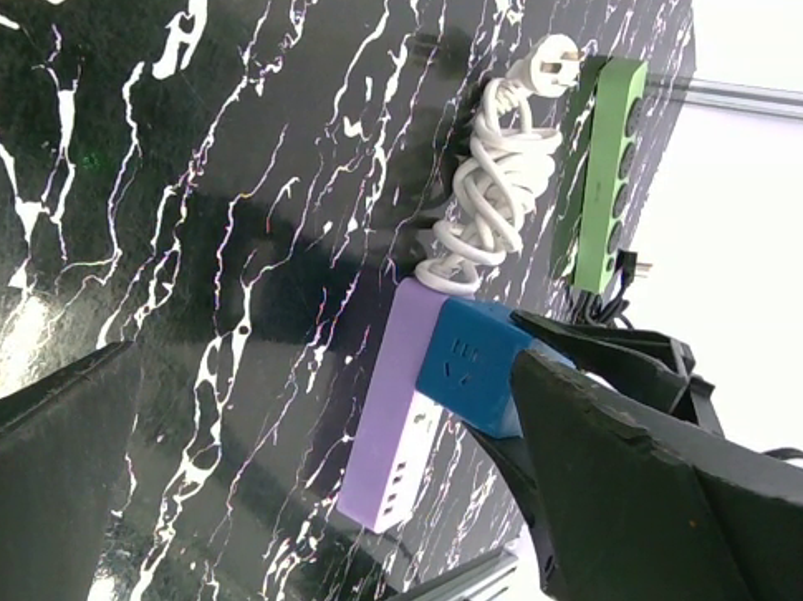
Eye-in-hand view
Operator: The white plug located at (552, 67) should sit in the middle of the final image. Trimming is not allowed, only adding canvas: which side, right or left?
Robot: Right.
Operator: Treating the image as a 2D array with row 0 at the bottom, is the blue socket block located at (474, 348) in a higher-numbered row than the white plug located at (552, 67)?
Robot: No.
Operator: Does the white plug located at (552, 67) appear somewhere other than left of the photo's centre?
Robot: Yes.
